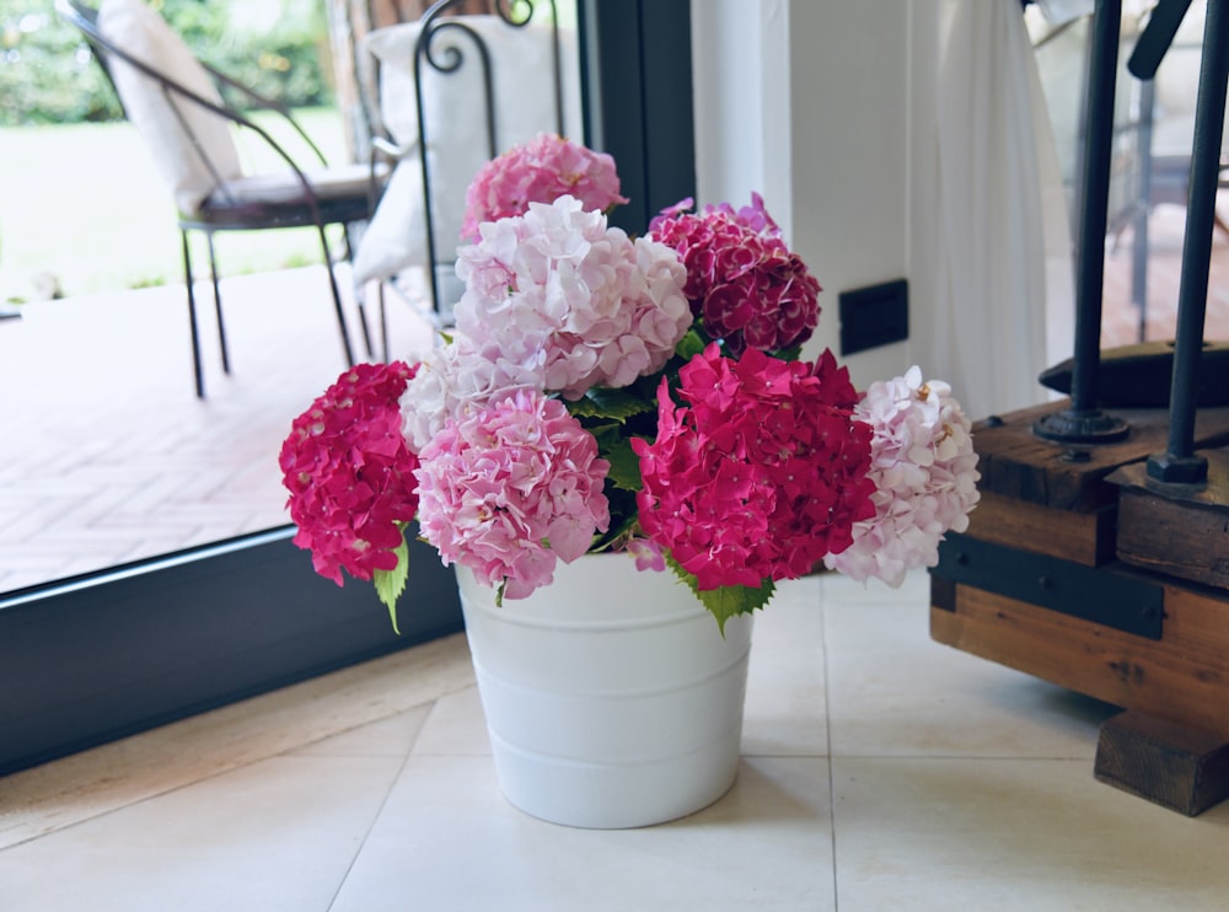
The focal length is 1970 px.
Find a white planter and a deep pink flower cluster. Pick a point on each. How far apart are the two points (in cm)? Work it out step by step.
White planter: at (607, 695), depth ≈ 178.5 cm
Deep pink flower cluster: at (755, 468), depth ≈ 156.1 cm
Difference in the image plane ≈ 23.7 cm
Depth difference = 178.5 − 156.1 = 22.4 cm
Total distance = √(difference in the image plane² + depth difference²) = √(23.7² + 22.4²) = 32.6 cm
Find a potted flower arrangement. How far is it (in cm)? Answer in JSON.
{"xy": [624, 416], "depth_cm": 169.4}
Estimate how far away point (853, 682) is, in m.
2.114
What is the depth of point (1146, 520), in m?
1.861
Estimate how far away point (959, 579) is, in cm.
204.1
